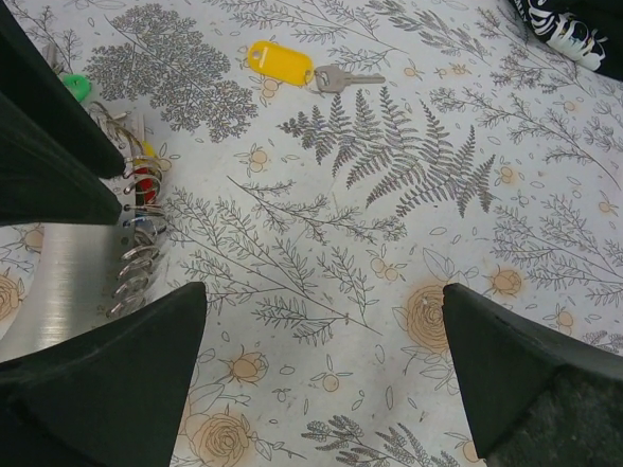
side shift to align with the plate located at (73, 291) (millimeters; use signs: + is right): -130
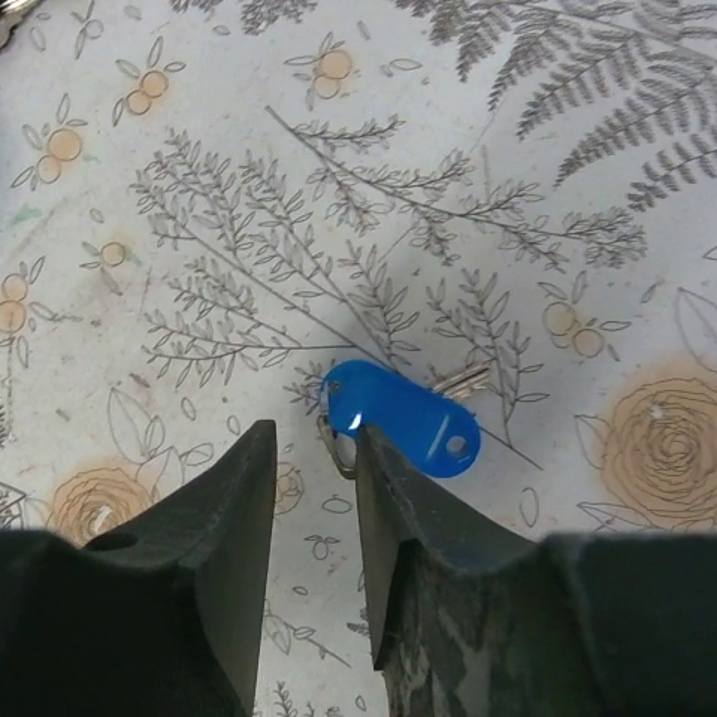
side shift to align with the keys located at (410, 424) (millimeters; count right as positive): 27
